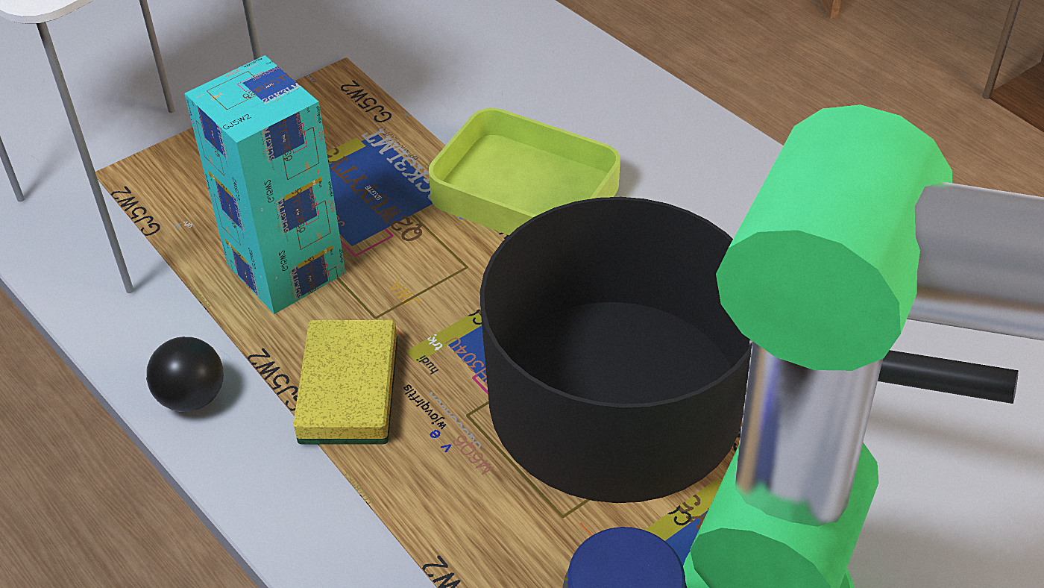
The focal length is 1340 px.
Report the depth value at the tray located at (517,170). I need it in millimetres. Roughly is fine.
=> ~1195 millimetres
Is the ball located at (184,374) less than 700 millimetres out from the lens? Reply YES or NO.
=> NO
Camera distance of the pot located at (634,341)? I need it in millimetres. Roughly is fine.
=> ~1057 millimetres
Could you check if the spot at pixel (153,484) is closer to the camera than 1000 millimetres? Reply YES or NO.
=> NO
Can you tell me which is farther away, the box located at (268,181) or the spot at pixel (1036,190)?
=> the spot at pixel (1036,190)
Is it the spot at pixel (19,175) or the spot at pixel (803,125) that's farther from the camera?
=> the spot at pixel (19,175)
